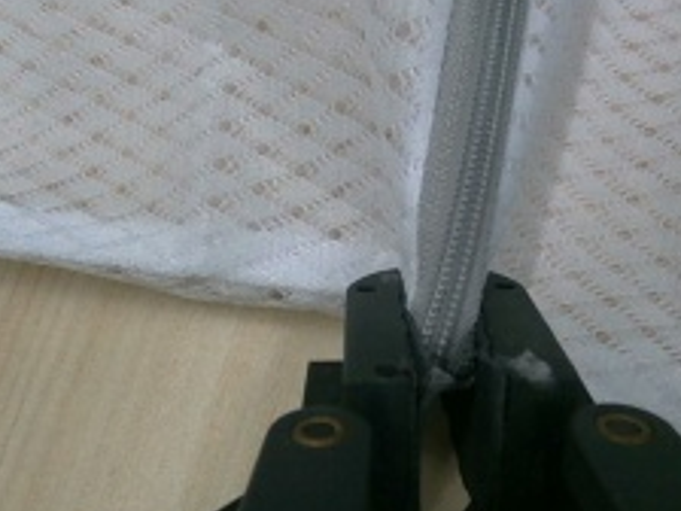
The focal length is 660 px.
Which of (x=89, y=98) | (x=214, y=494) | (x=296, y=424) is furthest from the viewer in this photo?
(x=89, y=98)

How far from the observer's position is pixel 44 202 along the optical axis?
130 millimetres

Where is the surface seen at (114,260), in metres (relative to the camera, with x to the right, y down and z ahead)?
(-0.042, 0.001, 0.126)

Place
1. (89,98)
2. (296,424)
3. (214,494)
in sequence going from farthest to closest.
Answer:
(89,98)
(214,494)
(296,424)

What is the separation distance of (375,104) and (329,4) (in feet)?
0.085

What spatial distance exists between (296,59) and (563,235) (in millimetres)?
63

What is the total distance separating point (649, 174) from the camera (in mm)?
121

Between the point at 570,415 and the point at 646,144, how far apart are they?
7.3 centimetres

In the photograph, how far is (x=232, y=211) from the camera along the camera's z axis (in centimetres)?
12.6

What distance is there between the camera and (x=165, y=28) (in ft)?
0.457

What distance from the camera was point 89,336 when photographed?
12.3 centimetres

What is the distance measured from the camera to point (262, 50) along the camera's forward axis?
13.6 cm

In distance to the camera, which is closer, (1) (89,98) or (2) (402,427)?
(2) (402,427)

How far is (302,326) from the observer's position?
0.396 feet

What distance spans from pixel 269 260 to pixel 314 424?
5.7 centimetres

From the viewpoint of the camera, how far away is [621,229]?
0.119 metres

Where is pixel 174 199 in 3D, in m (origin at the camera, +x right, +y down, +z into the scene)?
(-0.031, -0.011, 0.128)

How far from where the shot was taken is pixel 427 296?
9.1 centimetres

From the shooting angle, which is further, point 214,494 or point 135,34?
point 135,34

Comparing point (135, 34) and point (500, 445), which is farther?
point (135, 34)

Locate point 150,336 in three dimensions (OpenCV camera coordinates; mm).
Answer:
(-35, 15, 122)

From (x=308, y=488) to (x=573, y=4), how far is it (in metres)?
0.113

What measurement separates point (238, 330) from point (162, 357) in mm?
14
